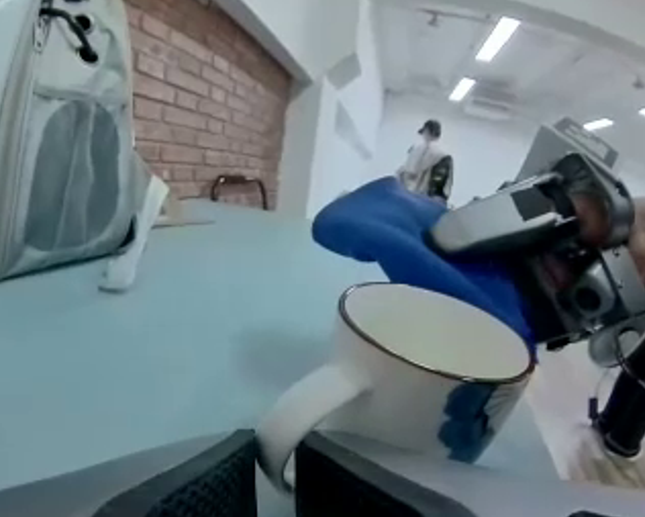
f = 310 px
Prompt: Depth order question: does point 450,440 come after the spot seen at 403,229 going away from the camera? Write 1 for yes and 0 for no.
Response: 0

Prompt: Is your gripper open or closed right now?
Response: My gripper is partly open, with the mug's handle between its fingers.

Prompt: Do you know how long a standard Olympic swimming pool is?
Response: An Olympic swimming pool is 50 metres long.

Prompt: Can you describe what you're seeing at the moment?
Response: I see a white mug with a dark rim on a pale table, with a light grey bag to the left, a bright blue object and some grey and black equipment to the right, and a person in the background.

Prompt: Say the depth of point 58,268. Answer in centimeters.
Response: Approx. 28.5 centimeters

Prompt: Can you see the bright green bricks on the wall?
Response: The bricks are reddish-brown, not green.

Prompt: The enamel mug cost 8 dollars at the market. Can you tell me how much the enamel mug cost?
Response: 8 dollars

